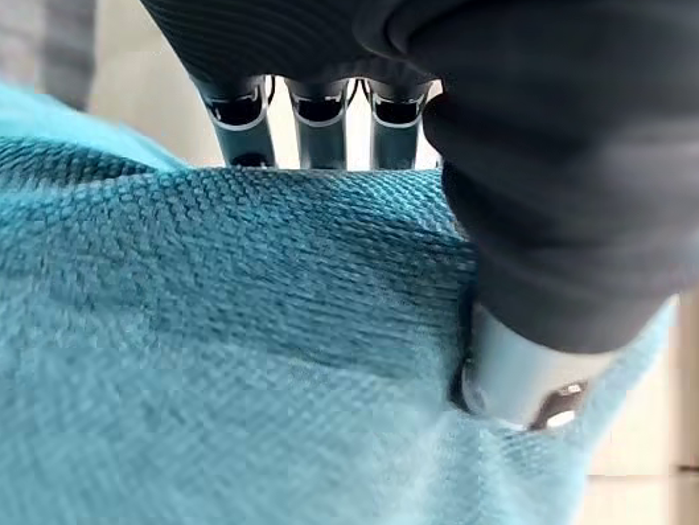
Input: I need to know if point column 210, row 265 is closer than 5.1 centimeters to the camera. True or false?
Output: false
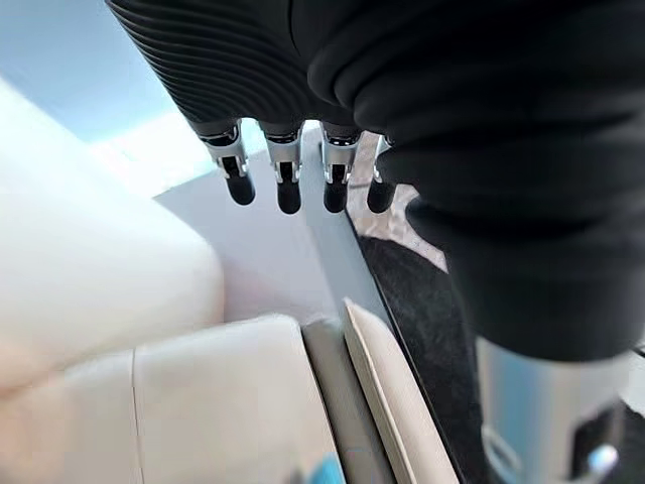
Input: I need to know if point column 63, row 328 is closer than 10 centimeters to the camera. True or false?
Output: false
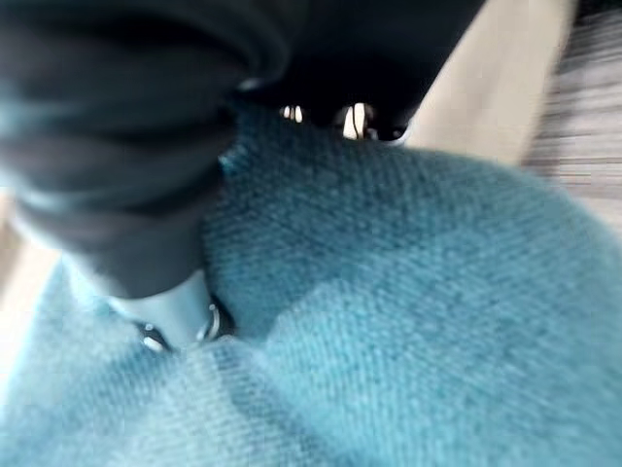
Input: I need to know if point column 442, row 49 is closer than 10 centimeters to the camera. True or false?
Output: true
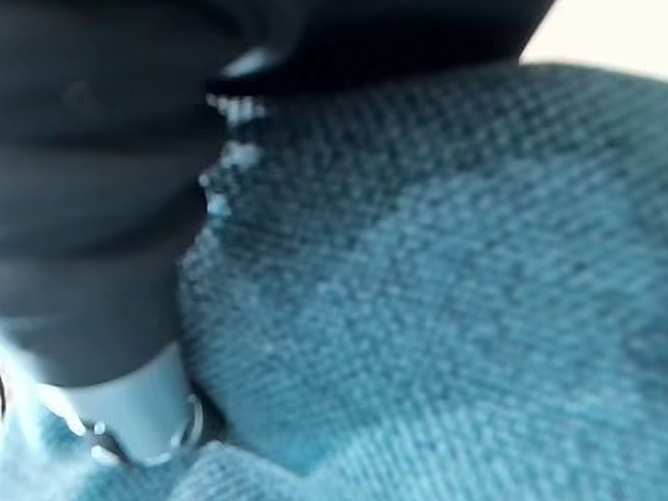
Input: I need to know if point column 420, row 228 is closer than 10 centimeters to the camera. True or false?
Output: true
